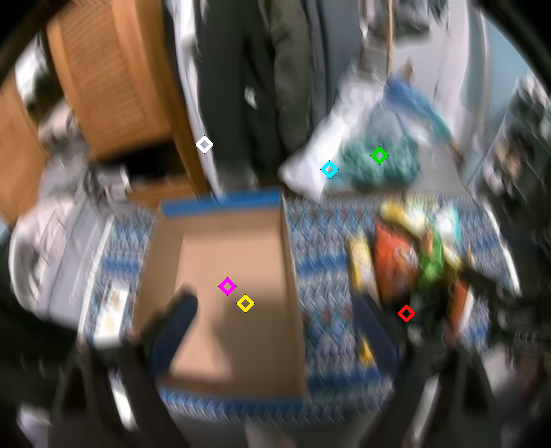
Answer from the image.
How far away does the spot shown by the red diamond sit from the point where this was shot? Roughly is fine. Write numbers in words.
twenty-seven centimetres
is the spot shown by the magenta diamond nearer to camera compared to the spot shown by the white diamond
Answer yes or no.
yes
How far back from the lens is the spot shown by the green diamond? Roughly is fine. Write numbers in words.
forty-nine centimetres
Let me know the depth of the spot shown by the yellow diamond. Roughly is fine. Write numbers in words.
thirty-five centimetres
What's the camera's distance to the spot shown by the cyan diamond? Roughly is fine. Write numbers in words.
fifty-one centimetres
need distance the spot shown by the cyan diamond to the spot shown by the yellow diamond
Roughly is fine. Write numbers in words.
thirty-eight centimetres
